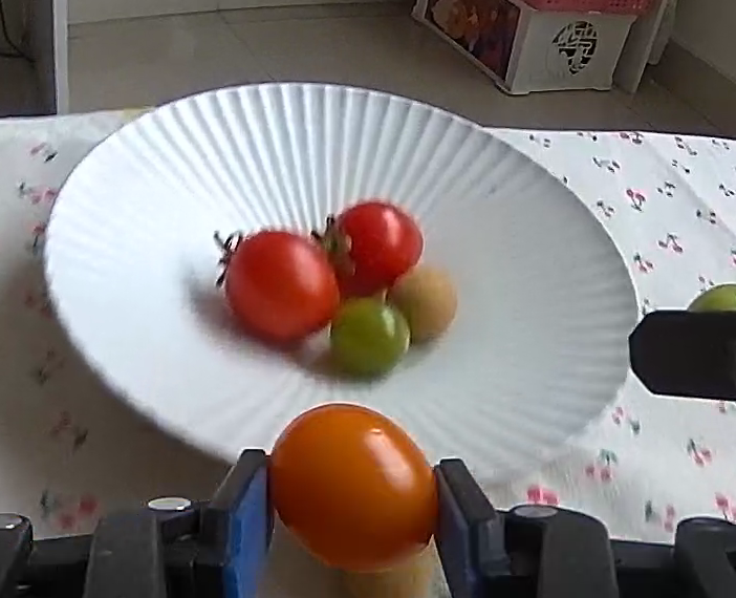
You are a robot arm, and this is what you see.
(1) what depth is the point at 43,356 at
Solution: Approx. 26.1 centimeters
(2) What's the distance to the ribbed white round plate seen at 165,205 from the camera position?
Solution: Approx. 29.0 centimeters
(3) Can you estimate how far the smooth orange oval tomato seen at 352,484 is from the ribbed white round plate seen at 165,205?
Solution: Approx. 18.5 centimeters
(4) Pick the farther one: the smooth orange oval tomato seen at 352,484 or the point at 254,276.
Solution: The point at 254,276
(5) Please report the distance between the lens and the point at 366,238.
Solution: Approx. 28.4 centimeters
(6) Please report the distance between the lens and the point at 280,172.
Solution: Approx. 32.6 centimeters
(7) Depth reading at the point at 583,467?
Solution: Approx. 27.1 centimeters
